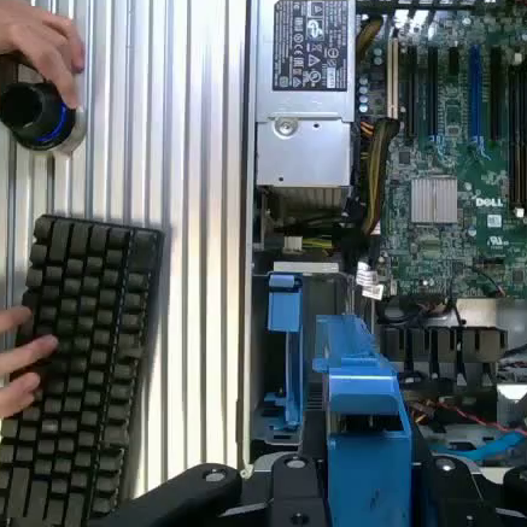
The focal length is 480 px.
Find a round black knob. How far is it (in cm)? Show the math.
Pixel: (30, 107)
Opposite edges: (14, 132), (58, 95)
Size in the image = sqrt((58 - 14)^2 + (132 - 95)^2) = 57 px
Real size: about 5.3 cm
Depth = focal length * real size / size in the image = 480 * 5.3 / 57 = 44.6 cm
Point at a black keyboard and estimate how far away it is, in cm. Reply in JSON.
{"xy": [93, 273], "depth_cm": 44.3}
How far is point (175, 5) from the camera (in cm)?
48.3
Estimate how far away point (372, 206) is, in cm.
38.2
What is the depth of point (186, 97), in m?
0.485
